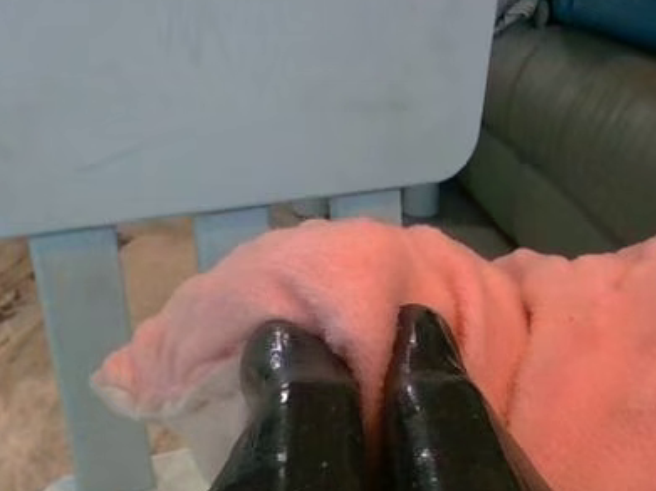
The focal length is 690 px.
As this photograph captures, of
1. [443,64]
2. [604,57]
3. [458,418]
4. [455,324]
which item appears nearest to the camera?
[458,418]

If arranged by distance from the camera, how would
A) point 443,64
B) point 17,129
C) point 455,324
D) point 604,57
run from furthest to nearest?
point 604,57, point 443,64, point 17,129, point 455,324

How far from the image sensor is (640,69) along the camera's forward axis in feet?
3.008

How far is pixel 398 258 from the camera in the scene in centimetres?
10.7

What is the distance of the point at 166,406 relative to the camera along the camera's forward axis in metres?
0.131

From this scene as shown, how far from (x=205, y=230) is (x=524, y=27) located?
0.976 m

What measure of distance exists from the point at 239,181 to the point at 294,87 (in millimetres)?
63

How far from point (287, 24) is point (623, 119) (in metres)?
0.649

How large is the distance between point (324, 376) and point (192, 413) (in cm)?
5.3

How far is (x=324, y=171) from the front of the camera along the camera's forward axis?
420mm

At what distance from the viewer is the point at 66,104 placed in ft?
1.190

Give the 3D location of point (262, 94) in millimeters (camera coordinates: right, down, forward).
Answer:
(-37, -85, 395)

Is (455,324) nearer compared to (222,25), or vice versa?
(455,324)

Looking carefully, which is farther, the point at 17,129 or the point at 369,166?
the point at 369,166

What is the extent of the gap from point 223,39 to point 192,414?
29.7 centimetres

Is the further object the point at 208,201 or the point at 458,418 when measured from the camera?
the point at 208,201

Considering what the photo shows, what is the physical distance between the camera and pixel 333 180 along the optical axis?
424 mm

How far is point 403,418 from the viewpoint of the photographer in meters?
0.071

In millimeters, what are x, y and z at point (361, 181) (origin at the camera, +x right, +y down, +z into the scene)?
(21, -39, 431)

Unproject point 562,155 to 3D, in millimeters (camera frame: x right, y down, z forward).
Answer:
(349, -133, 1032)

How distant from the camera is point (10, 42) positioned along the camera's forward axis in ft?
1.140

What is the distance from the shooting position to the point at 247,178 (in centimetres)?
40.5

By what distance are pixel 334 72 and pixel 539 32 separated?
2.889ft
